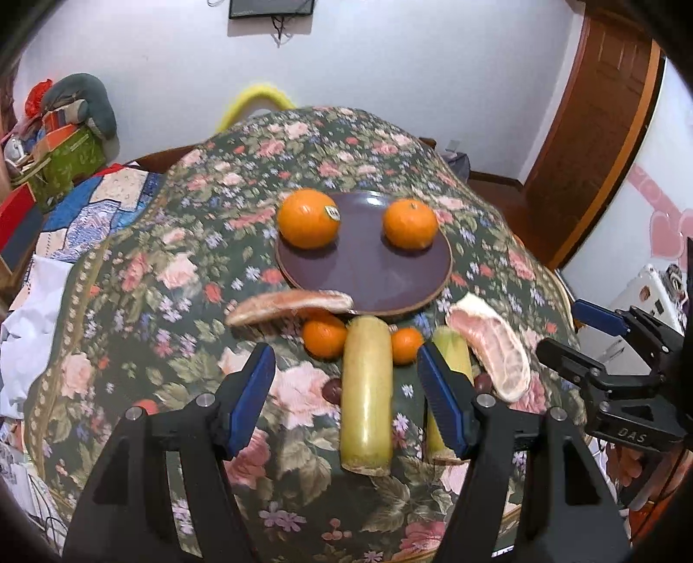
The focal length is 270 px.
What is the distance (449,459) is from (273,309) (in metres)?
0.168

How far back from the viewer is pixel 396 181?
1.416ft

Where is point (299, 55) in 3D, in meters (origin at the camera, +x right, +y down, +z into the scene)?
(-0.242, -1.120, 0.967)

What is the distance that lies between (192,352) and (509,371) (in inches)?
10.69

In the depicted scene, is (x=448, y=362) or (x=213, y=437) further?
(x=448, y=362)

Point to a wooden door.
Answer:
(598,143)

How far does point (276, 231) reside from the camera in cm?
29.4

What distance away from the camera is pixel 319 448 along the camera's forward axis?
0.511 ft

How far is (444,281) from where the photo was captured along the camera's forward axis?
0.845 feet

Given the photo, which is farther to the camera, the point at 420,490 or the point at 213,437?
the point at 420,490

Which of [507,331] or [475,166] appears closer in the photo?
[507,331]

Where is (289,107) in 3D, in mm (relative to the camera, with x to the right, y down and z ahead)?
(-305, -910, 1173)

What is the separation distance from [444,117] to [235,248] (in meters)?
1.697

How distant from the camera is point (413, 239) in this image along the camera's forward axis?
11.09 inches

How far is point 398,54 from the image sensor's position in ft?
3.416

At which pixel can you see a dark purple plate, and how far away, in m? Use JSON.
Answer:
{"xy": [368, 277], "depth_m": 0.273}

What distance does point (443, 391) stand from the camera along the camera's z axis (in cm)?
8.0

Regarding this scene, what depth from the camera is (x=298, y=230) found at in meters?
0.257

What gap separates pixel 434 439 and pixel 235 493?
13.9cm
